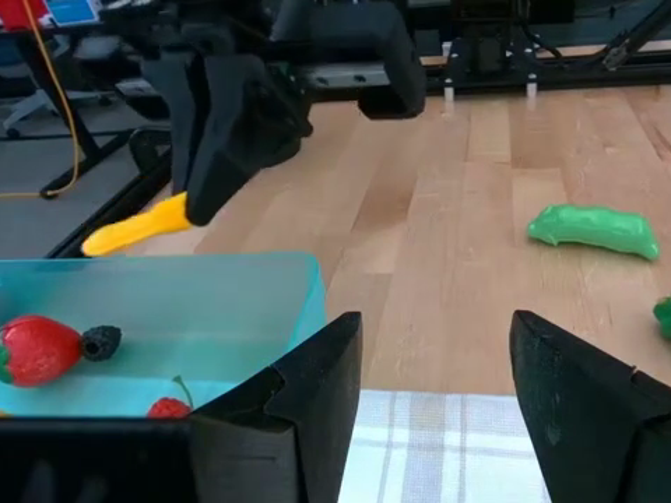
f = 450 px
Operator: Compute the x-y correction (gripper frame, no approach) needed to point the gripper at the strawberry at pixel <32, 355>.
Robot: Shift 23.9 cm to the left and 9.8 cm down.
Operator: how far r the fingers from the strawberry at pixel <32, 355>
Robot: About 29.6 cm straight-line.
